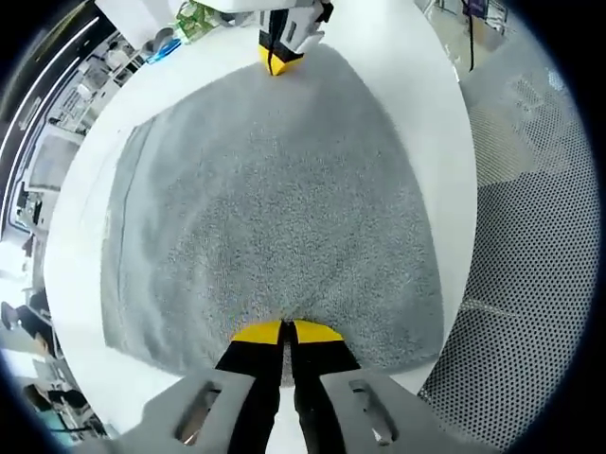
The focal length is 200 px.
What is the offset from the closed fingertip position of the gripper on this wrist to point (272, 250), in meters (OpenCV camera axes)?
(-0.012, -0.037, 0.005)

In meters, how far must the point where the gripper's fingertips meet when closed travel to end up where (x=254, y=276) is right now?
0.031

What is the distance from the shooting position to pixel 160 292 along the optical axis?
14.0 cm

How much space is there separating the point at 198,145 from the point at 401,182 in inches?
7.34

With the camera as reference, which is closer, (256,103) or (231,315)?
(231,315)

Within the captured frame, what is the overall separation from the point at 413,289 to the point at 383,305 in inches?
0.87

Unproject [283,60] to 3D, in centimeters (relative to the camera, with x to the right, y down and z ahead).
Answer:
(-1.1, -17.0, 14.7)

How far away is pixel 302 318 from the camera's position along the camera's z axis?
0.114 m

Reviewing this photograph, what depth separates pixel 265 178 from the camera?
0.146 metres

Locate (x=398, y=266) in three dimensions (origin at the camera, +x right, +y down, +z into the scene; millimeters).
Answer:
(65, 23, 113)

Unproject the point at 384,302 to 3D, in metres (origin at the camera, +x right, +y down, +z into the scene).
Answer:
(0.055, 0.044, 0.108)

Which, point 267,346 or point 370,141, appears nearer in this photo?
point 267,346

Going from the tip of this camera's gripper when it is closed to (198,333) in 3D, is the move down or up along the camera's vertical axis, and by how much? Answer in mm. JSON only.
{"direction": "down", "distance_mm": 27}

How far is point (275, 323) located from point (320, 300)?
0.101 ft

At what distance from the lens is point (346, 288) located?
115 millimetres

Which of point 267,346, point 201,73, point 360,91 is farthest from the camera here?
point 201,73

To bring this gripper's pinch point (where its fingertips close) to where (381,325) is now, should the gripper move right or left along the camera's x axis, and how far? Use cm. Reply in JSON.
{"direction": "right", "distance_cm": 5.5}

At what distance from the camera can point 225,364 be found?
6.3cm

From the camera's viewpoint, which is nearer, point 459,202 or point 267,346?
point 267,346

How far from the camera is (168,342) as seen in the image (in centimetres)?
12.7

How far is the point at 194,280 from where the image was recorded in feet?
0.444

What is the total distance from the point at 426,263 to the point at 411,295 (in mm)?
24

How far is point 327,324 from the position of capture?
0.111 meters

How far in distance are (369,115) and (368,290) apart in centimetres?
14.1

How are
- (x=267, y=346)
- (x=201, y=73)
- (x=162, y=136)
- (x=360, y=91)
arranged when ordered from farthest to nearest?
(x=201, y=73)
(x=162, y=136)
(x=360, y=91)
(x=267, y=346)

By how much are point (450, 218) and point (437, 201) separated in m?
0.016

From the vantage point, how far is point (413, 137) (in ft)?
0.442
